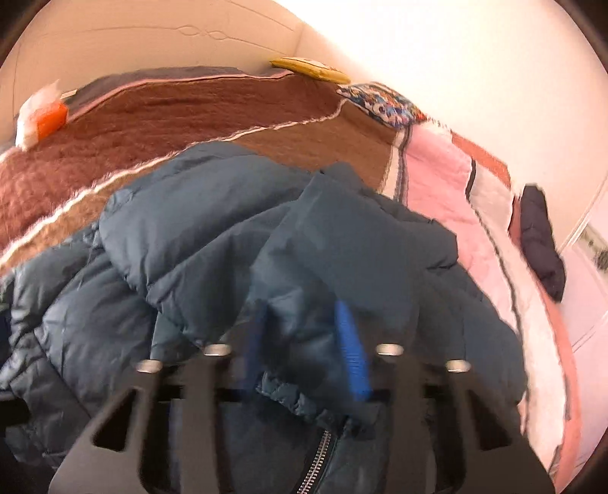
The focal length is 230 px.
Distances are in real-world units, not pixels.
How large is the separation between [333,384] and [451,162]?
1.220m

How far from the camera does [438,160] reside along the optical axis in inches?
37.09

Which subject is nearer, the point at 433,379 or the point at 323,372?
the point at 433,379

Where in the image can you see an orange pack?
(45, 117)

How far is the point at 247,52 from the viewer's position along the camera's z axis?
0.920 metres

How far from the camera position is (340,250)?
0.128 m

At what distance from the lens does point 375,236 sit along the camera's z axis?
0.134 m

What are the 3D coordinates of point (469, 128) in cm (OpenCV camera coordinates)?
(112.0, -82.3, 112.5)

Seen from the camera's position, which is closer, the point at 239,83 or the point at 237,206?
the point at 237,206

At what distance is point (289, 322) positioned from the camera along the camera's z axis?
0.364 feet

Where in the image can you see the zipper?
(315, 463)

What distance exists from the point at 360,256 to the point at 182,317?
0.103m

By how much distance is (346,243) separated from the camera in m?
0.129

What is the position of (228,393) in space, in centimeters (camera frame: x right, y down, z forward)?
(-2.2, 4.3, 6.0)

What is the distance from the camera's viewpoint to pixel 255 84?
72.6cm

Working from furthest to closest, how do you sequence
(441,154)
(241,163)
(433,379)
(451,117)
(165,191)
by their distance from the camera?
(451,117), (441,154), (241,163), (165,191), (433,379)

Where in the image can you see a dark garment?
[539,243]

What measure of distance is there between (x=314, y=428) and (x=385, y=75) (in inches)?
68.67

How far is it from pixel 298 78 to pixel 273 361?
1.341 metres

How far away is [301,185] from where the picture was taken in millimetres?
206
